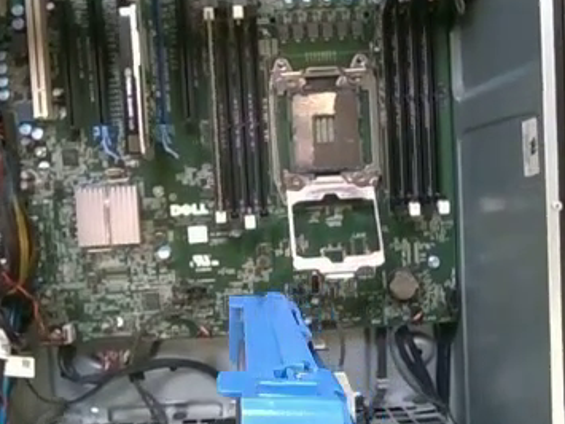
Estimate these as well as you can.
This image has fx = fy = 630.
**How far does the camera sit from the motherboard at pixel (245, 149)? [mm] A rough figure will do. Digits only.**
455

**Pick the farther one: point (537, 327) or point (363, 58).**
point (363, 58)

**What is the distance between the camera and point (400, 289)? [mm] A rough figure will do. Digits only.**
467

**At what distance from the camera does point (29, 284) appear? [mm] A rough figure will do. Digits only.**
405

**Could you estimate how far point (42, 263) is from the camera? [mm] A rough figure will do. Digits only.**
446

